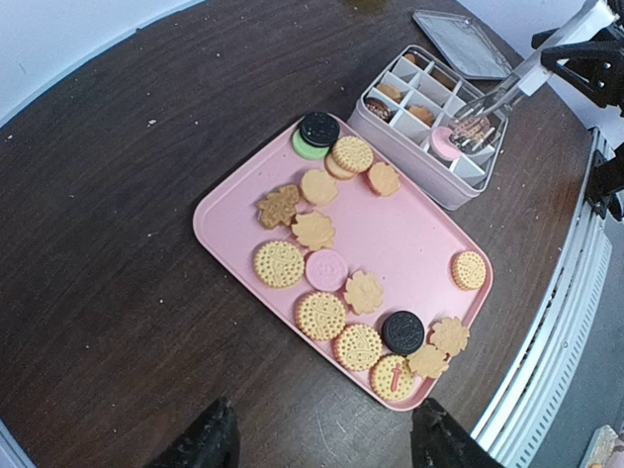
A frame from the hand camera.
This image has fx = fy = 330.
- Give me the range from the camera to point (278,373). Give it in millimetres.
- Approx. 297mm.
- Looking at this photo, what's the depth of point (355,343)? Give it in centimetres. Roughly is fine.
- Approx. 31cm.
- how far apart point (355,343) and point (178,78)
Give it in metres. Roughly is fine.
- Approx. 0.38m.
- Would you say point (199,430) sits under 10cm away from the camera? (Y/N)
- Y.
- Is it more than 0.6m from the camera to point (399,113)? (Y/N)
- N.
